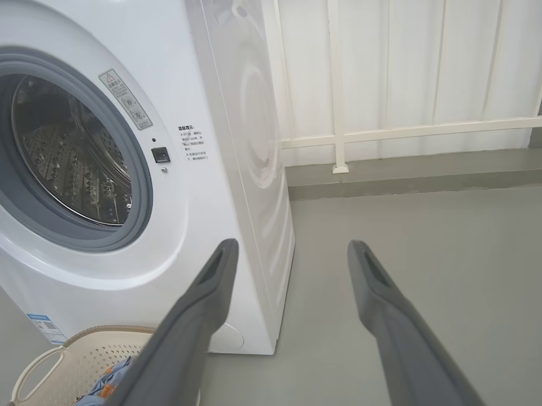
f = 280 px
Query: Which of the two, the white railing at (433, 129) or pixel (249, 339), is further from the camera?
Result: white railing at (433, 129)
Query: From where this photo was taken, how far away is pixel (262, 88) in meters?
Result: 0.627
Query: For pixel (129, 322) and pixel (359, 273), how much farther from the camera is the first in meters?
Result: 0.505
Query: Is pixel (202, 280) nearer the camera than pixel (277, 48), or is it the reverse?
Result: pixel (202, 280)
